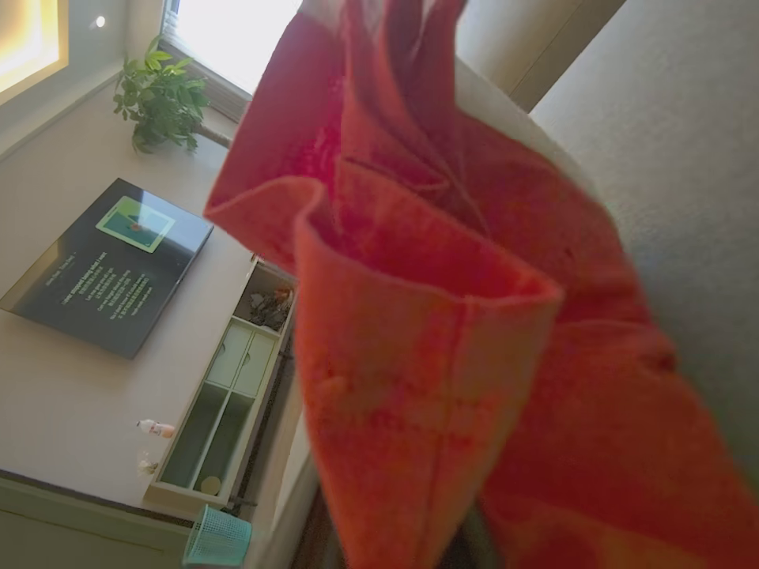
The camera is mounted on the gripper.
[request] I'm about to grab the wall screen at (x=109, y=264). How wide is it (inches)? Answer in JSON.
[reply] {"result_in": 29.7}
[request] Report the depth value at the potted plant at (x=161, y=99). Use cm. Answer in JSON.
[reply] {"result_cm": 294.3}
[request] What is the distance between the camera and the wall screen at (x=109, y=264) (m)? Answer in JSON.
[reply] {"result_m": 2.319}
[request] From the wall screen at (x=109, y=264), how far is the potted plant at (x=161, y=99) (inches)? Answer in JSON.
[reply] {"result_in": 56.4}
